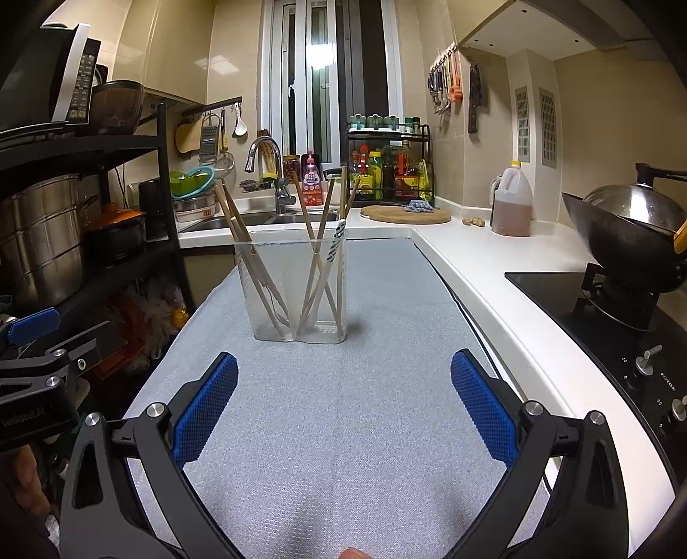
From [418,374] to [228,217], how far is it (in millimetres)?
307

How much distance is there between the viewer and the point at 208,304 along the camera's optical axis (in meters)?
0.478

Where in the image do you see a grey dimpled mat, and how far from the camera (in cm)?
[344, 409], 26.0 cm

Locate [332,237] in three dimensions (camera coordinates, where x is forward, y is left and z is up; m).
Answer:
(0.314, 0.013, 0.054)

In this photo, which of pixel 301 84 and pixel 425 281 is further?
pixel 301 84

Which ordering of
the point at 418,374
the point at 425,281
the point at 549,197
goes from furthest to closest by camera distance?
the point at 549,197 > the point at 425,281 > the point at 418,374

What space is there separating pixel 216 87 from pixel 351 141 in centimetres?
84.4

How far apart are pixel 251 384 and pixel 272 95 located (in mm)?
1493

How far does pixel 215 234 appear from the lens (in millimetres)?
820

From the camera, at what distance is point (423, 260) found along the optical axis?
0.635 m

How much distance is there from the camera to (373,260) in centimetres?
64.9

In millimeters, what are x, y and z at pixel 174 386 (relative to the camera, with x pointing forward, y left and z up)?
(271, 220, -136)

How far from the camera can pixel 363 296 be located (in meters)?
0.490

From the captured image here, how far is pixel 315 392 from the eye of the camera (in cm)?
28.3

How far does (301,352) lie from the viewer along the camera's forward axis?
0.350m

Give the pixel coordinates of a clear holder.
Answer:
(296, 288)

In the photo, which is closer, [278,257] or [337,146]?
[278,257]

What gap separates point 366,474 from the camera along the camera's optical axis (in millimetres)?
186

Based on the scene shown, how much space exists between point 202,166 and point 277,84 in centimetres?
62.7
